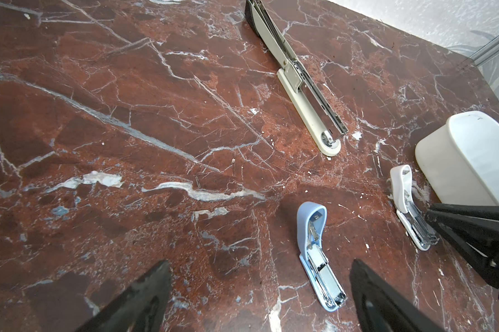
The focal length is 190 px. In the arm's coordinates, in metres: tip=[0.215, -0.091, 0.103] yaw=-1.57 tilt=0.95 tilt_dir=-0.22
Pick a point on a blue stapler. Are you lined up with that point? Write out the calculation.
Blue stapler: pixel (318, 264)
Going straight down, the gripper lands at: (227, 267)
Error right in the picture ≈ 0.090 m
Error up in the picture ≈ 0.002 m
Picture right, in the arm's axes = (cos(yaw), sin(yaw)) = (cos(-1.57), sin(-1.57)) = (0.001, -1.000)
Picture up, in the arm's axes = (-sin(yaw), cos(yaw)) = (1.000, 0.001)
Move = error right · picture right + error up · picture up = 0.090 · (0.001, -1.000) + 0.002 · (1.000, 0.001) = (0.002, -0.090) m
Goal = tip + move = (0.215, -0.091) + (0.002, -0.090) = (0.217, -0.181) m
Distance to move = √(0.002² + (-0.090)²) = 0.090 m
Lined up (within 0.02 m)? 0.090 ≥ 0.02, so no
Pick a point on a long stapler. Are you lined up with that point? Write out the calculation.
Long stapler: pixel (308, 94)
Going straight down, the gripper lands at: (227, 267)
Error right in the picture ≈ 0.099 m
Error up in the picture ≈ 0.208 m
Picture right, in the arm's axes = (cos(yaw), sin(yaw)) = (cos(-1.57), sin(-1.57)) = (0.001, -1.000)
Picture up, in the arm's axes = (-sin(yaw), cos(yaw)) = (1.000, 0.001)
Move = error right · picture right + error up · picture up = 0.099 · (0.001, -1.000) + 0.208 · (1.000, 0.001) = (0.208, -0.099) m
Goal = tip + move = (0.215, -0.091) + (0.208, -0.099) = (0.423, -0.190) m
Distance to move = √(0.208² + (-0.099)²) = 0.230 m
Lined up (within 0.02 m)? 0.230 ≥ 0.02, so no
